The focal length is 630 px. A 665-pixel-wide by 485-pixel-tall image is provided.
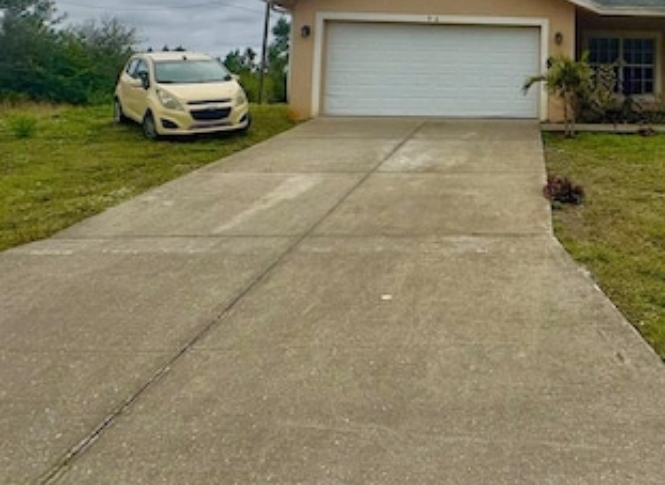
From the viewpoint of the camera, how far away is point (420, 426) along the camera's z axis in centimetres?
300

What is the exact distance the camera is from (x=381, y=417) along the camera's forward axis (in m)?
3.11

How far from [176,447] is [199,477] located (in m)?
0.29

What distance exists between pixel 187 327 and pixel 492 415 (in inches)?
86.0

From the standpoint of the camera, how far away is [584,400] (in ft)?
9.95

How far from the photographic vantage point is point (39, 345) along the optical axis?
14.4ft

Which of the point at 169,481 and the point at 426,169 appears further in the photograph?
the point at 426,169

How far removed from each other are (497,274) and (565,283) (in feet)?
1.76

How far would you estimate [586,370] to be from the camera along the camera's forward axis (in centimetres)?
331

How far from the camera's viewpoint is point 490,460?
2684mm

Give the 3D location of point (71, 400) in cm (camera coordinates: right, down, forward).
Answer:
(-124, 75, 364)

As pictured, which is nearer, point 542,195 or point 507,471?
point 507,471

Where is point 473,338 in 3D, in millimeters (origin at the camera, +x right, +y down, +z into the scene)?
(867, 566, 3848)

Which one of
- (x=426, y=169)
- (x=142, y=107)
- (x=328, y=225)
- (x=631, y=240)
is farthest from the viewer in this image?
(x=142, y=107)

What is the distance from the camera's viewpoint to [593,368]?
3.33 meters

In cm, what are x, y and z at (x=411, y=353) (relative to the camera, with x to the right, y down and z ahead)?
(48, 62, 374)

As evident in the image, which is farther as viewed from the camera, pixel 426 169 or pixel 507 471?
pixel 426 169

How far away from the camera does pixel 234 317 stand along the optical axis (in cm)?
453

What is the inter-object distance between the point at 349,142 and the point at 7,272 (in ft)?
20.3

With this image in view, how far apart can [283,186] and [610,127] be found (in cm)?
716

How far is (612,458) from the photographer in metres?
2.58

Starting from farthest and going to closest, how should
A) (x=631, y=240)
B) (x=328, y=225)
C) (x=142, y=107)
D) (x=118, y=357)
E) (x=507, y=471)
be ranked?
(x=142, y=107), (x=328, y=225), (x=631, y=240), (x=118, y=357), (x=507, y=471)

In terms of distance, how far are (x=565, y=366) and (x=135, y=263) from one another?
3864mm
